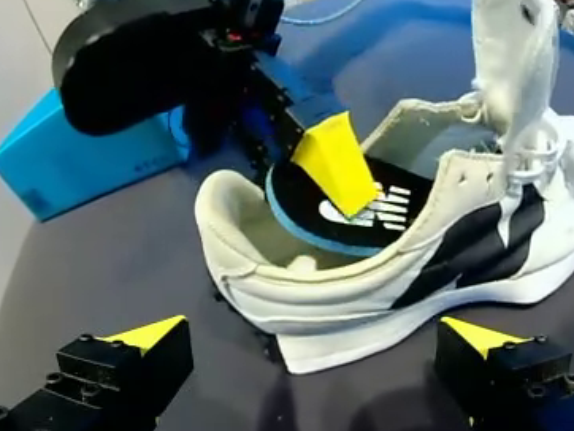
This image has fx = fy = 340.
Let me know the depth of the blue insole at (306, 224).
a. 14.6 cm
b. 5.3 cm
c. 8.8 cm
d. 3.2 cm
a
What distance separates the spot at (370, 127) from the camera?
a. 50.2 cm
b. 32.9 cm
b
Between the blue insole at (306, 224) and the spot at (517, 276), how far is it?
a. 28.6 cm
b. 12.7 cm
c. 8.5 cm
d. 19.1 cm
b
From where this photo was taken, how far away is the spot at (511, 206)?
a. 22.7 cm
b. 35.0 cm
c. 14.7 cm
c
